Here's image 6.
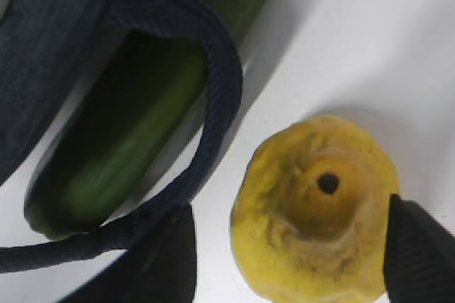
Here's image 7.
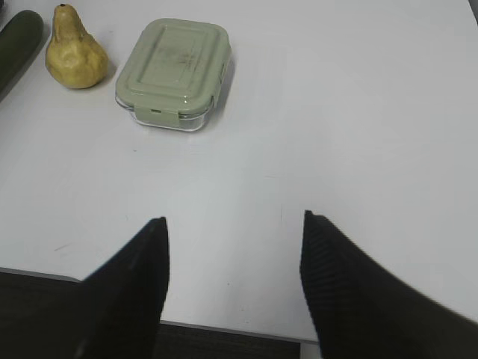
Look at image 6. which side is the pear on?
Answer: right
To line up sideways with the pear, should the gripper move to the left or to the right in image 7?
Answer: left
